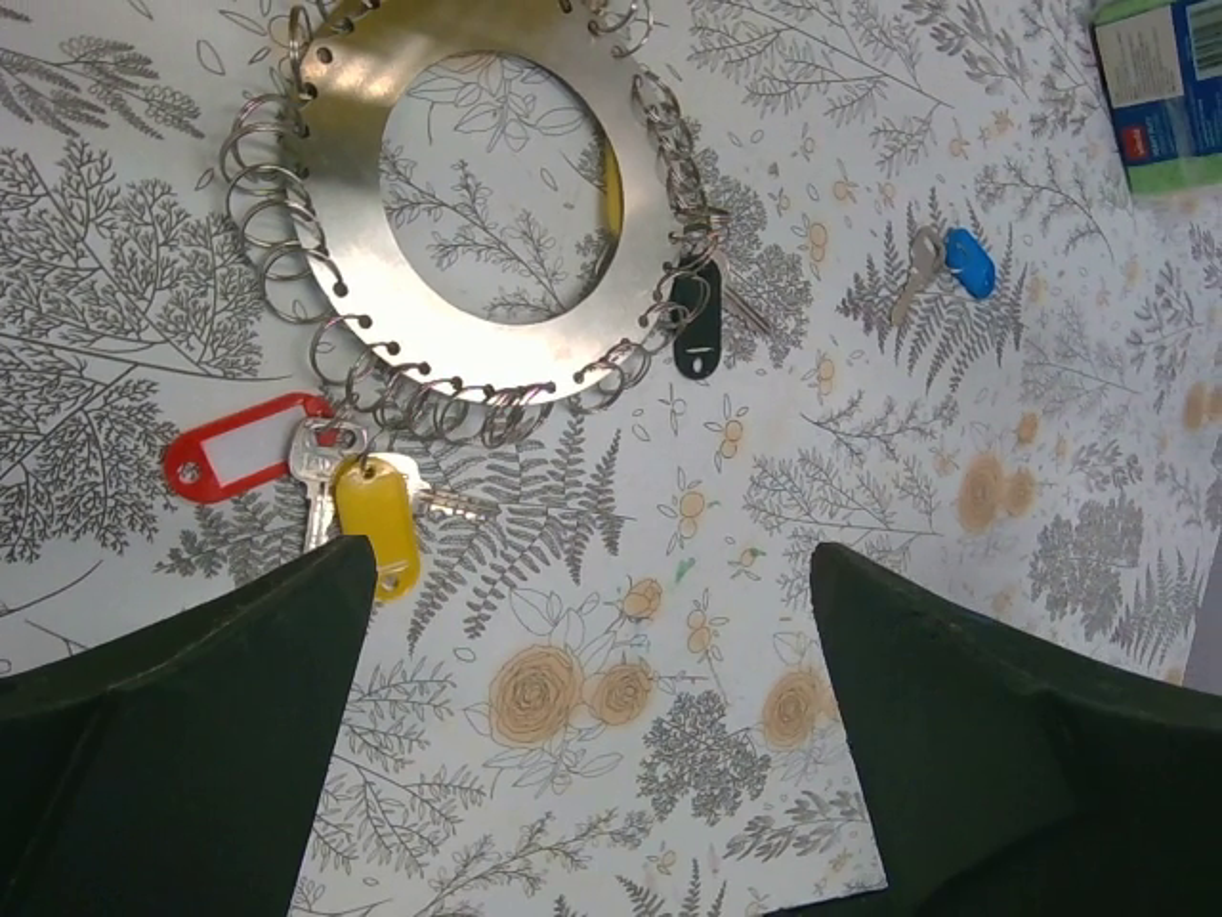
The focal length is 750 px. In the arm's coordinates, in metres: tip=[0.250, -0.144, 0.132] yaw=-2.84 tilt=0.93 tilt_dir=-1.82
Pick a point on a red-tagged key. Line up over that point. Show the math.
Red-tagged key: at (239, 444)
Going straight down, the gripper lands at: (396, 485)
Error right in the image ≈ -0.046 m
Error up in the image ≈ 0.015 m
Image right, in the arm's axes = (cos(yaw), sin(yaw)) = (cos(-2.84), sin(-2.84)) = (-0.955, -0.297)
Image up, in the arm's axes = (-sin(yaw), cos(yaw)) = (0.297, -0.955)
Move = error right × image right + error up × image up = -0.046 × (-0.955, -0.297) + 0.015 × (0.297, -0.955) = (0.048, -0.001) m
New position = tip + move = (0.250, -0.144) + (0.048, -0.001) = (0.298, -0.145) m
Length of the move = √(0.048² + (-0.001)²) = 0.048 m
Lined up already (within 0.02 m)? 0.048 ≥ 0.02, so no
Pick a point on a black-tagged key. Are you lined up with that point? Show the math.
Black-tagged key: at (694, 316)
Going straight down, the gripper lands at: (396, 485)
Error right in the image ≈ 0.119 m
Error up in the image ≈ 0.057 m
Image right, in the arm's axes = (cos(yaw), sin(yaw)) = (cos(-2.84), sin(-2.84)) = (-0.955, -0.297)
Image up, in the arm's axes = (-sin(yaw), cos(yaw)) = (0.297, -0.955)
Move = error right × image right + error up × image up = 0.119 × (-0.955, -0.297) + 0.057 × (0.297, -0.955) = (-0.097, -0.090) m
New position = tip + move = (0.250, -0.144) + (-0.097, -0.090) = (0.153, -0.234) m
Length of the move = √((-0.097)² + (-0.090)²) = 0.132 m
Lined up (within 0.02 m)? 0.132 ≥ 0.02, so no
